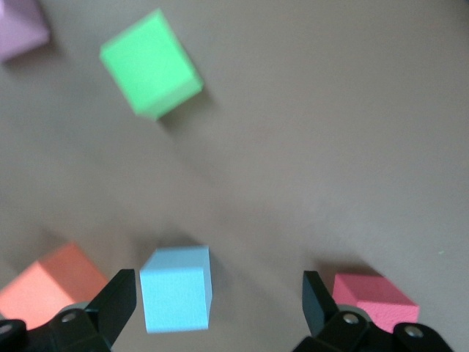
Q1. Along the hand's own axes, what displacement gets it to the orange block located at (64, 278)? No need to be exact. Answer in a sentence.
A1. It's 16 cm left, 5 cm down and 11 cm forward.

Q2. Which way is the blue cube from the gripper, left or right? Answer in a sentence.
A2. Pretty sure it's left.

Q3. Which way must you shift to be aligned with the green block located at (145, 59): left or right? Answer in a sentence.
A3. It's left for the green block located at (145, 59).

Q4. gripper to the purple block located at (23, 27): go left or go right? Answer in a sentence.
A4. That's left.

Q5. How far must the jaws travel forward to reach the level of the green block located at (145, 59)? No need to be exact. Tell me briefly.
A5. Around 9 cm to go.

